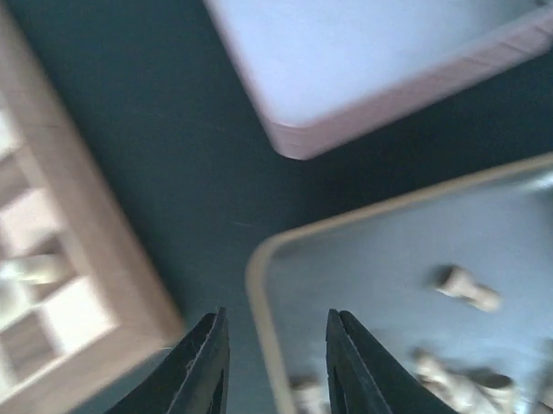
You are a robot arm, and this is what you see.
What's the range from the camera to point (468, 57)? I need it in mm.
168 mm
What's the depth of point (461, 150) in this frame? I need it in mm.
204 mm
distance camera point (217, 109)
I need it in mm.
222 mm
Guess how far point (359, 276) is from the lens. I need it in mm.
194 mm
distance from camera to point (102, 103)? I need it in mm.
231 mm
